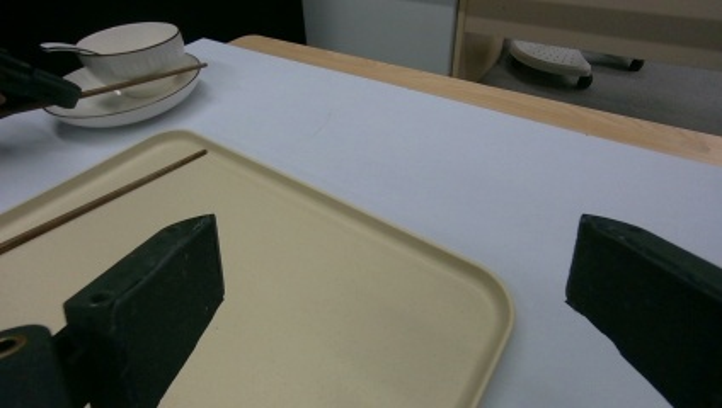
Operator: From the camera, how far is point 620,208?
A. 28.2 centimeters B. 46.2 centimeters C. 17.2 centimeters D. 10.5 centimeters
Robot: A
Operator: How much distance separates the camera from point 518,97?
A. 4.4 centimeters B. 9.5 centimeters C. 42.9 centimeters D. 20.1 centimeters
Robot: C
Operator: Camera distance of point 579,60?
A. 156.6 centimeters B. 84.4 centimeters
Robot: A
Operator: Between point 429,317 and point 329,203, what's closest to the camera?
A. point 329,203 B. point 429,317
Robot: B
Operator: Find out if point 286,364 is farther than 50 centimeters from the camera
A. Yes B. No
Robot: B
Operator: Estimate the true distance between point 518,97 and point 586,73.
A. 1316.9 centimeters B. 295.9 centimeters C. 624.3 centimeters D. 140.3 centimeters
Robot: D
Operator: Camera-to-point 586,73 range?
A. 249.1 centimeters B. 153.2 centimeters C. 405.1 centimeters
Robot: B
